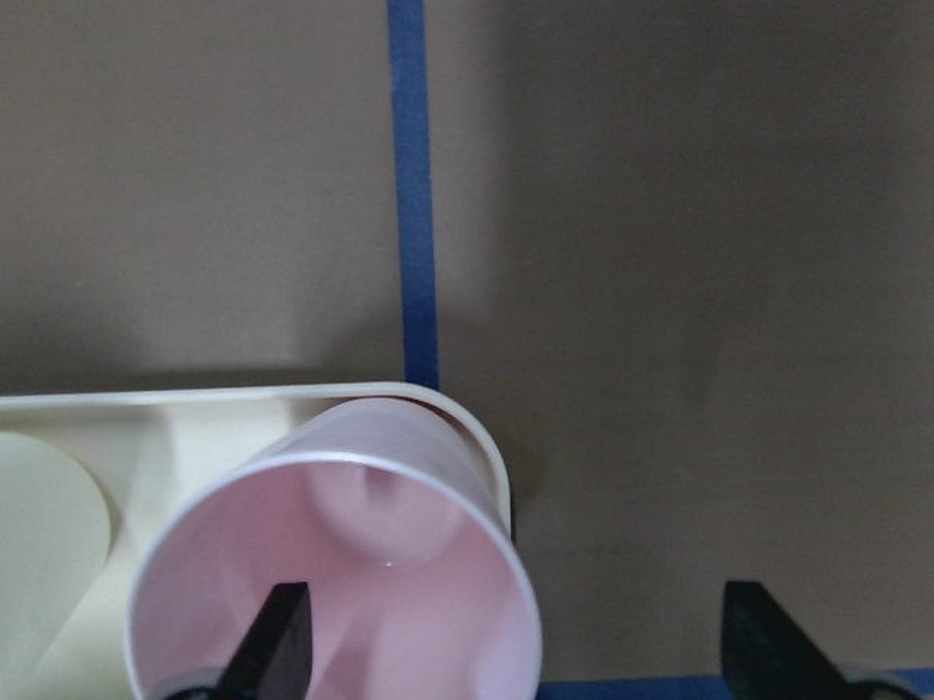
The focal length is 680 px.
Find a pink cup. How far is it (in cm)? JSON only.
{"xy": [368, 506], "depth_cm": 20.7}
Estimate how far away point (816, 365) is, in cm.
20.4
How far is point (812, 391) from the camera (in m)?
0.21
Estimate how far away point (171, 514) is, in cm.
20.7
